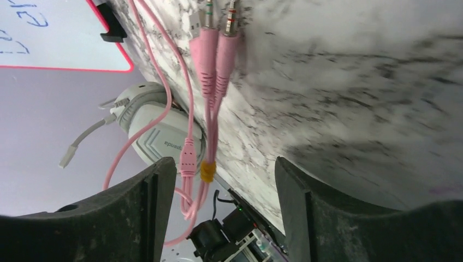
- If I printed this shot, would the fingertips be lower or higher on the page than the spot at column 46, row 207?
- Higher.
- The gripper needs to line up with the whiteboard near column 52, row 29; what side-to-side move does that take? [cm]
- 27.1 cm to the left.
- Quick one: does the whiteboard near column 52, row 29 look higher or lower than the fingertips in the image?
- Higher.
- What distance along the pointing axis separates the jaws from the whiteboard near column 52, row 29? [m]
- About 0.269 m.
